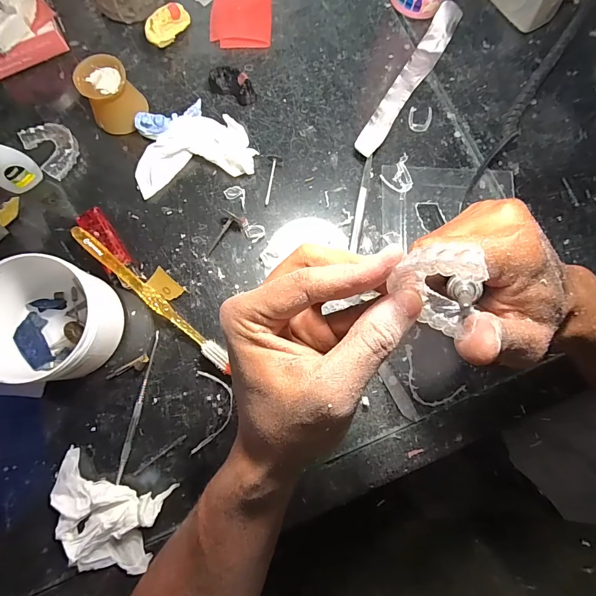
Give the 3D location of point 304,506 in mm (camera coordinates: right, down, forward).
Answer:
(5, 167, 292)

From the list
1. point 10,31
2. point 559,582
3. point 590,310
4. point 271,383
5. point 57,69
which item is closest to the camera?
point 271,383

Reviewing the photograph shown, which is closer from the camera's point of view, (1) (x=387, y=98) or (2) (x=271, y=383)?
(2) (x=271, y=383)

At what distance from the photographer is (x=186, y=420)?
0.982 feet

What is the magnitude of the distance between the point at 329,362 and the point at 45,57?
0.420 m

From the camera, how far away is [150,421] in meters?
0.299

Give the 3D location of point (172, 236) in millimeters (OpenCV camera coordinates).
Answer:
(-116, -57, 329)

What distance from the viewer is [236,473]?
191 millimetres

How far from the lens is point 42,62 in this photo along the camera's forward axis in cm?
35.6

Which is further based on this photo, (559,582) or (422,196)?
(422,196)

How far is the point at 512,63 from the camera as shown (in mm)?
380

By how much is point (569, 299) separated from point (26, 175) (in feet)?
1.423

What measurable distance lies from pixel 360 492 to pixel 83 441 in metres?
0.232

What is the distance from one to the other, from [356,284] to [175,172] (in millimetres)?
256

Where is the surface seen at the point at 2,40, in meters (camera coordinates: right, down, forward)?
(-0.265, -0.230, 0.312)

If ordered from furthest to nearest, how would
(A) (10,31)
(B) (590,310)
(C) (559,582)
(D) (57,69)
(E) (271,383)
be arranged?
(D) (57,69), (A) (10,31), (C) (559,582), (B) (590,310), (E) (271,383)

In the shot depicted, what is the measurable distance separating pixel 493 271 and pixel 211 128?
0.280 meters

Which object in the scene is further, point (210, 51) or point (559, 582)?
point (210, 51)

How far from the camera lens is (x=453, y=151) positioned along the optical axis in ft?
1.175

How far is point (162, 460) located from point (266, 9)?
45.0 cm

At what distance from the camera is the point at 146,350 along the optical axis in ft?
1.017

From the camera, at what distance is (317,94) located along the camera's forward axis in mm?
364

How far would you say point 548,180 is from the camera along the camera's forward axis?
0.357m
